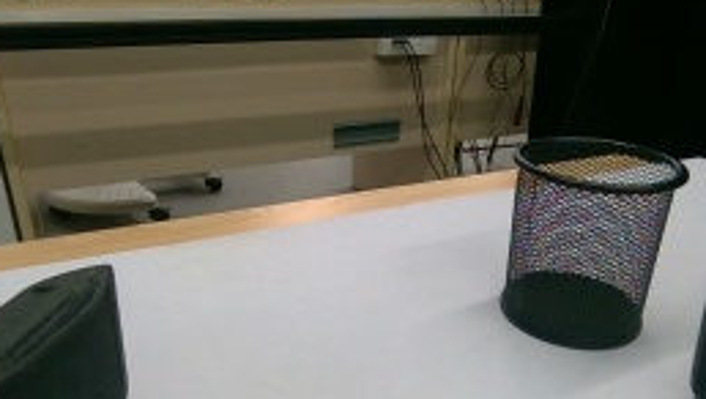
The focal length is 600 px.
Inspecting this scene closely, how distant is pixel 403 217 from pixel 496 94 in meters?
1.392

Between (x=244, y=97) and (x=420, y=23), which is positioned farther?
(x=244, y=97)

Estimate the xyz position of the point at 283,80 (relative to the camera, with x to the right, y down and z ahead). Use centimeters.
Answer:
(-17.5, -29.3, 150.7)

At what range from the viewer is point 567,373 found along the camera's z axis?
30.6cm

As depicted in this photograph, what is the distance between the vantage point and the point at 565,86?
4.953 feet

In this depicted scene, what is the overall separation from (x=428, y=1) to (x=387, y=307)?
4.221 ft

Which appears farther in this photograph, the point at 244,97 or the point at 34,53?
the point at 244,97

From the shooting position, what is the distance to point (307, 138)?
1.596m

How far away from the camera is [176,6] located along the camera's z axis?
51.28 inches

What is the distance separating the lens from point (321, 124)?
63.02 inches

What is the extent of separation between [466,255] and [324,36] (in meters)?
0.847

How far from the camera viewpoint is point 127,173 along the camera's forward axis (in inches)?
55.75

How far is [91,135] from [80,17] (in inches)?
10.30

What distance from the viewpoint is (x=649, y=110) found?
1.341 m

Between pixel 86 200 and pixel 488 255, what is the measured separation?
168.6cm

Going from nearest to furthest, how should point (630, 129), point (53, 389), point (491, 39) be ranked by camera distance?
point (53, 389), point (630, 129), point (491, 39)

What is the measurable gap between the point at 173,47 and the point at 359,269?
110.4 cm

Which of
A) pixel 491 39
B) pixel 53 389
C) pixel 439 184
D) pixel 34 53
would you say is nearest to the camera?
pixel 53 389

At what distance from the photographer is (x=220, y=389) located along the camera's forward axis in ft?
0.935

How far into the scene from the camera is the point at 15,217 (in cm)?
130.5

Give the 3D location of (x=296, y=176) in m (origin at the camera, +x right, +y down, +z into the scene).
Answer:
(-0.228, -0.090, 2.411)

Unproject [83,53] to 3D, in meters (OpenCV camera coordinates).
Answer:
(-0.574, -0.309, 1.280)
